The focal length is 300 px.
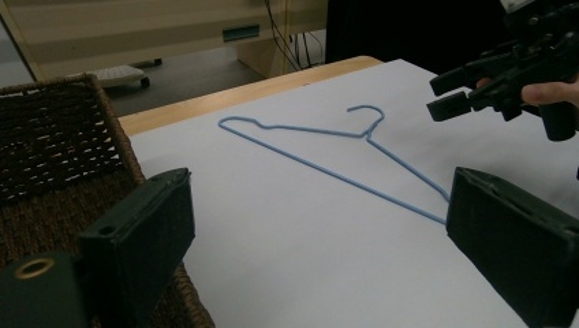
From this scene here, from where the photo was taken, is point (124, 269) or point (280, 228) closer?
point (124, 269)

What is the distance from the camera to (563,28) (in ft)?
0.860

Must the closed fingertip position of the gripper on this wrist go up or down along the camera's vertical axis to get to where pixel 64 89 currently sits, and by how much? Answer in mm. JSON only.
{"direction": "up", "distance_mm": 80}

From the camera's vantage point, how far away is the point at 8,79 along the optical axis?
103.5 cm

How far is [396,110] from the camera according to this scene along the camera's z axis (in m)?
0.506

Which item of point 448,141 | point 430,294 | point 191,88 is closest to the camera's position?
point 430,294

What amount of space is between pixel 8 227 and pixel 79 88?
150mm

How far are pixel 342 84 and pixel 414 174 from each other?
264 mm

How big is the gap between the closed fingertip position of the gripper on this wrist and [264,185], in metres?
0.242

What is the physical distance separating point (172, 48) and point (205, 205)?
1275 mm

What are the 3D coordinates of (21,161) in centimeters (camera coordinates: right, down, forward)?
(-26.9, -0.2, 29.4)

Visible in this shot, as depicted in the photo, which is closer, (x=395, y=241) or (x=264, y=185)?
(x=395, y=241)

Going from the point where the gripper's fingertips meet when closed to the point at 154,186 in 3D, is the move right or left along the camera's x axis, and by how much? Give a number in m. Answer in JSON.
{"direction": "left", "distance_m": 0.048}

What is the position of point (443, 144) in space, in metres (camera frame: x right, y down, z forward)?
(0.225, -0.029, 0.434)

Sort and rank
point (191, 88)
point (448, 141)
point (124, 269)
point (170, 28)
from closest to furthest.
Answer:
point (124, 269), point (448, 141), point (170, 28), point (191, 88)

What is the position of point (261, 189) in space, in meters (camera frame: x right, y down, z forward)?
(-0.033, 0.029, 0.346)

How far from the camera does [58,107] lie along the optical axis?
288 mm

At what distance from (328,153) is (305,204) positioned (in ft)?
0.324

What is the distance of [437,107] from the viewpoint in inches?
12.76

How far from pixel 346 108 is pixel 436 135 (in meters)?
0.147

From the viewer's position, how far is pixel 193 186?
1.131ft

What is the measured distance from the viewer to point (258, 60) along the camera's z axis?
1940 millimetres

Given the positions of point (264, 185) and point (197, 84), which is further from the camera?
point (197, 84)

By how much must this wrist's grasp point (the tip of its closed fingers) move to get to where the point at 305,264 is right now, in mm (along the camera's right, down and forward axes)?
(4, 85, 161)

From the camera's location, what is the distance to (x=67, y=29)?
3.594 ft

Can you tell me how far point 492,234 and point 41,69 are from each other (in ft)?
4.873

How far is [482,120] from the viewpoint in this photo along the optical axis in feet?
1.603
